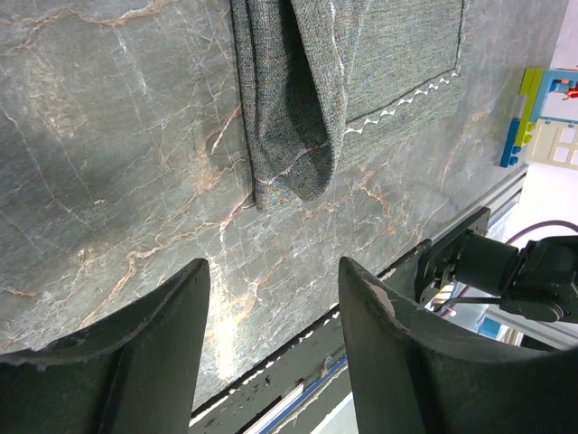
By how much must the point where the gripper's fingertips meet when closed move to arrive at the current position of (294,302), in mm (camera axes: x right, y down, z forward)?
(10, 39, 116)

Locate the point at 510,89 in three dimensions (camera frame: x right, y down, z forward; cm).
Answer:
(26.8, -15.4, 47.9)

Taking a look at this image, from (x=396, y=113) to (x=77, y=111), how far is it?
0.680ft

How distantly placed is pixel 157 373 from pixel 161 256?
0.096 meters

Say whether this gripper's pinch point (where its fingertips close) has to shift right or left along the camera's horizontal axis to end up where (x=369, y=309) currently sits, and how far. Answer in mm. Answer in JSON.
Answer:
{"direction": "right", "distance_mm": 27}

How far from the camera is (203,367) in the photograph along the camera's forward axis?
0.217 metres

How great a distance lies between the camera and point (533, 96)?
50.2cm

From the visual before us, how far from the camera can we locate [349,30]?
8.01 inches

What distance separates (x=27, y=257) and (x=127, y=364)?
0.091m

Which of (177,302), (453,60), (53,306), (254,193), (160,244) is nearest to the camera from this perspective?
(177,302)

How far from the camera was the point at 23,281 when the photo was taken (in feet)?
0.432

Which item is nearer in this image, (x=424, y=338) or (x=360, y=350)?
(x=424, y=338)

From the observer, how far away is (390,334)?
80 millimetres

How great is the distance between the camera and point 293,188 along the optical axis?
0.204m

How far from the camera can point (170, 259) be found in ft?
0.578

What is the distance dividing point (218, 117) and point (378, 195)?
0.171m

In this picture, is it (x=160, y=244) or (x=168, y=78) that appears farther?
(x=160, y=244)

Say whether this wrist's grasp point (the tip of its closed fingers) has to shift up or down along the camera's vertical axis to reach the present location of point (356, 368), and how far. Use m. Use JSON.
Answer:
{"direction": "down", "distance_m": 0.025}

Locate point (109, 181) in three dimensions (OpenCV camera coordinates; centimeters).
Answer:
(-6.8, -1.3, 14.4)

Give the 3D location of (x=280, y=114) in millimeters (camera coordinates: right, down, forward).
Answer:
(-4, -48, 183)

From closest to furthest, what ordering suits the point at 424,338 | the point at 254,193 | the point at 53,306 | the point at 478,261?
the point at 424,338
the point at 53,306
the point at 254,193
the point at 478,261

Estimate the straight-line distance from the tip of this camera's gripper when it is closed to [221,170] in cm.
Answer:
5.9

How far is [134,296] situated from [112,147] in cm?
6.6

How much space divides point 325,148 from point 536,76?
450 millimetres

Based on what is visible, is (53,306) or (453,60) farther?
(453,60)

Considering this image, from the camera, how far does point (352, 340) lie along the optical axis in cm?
11.8

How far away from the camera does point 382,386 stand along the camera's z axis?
0.087 meters
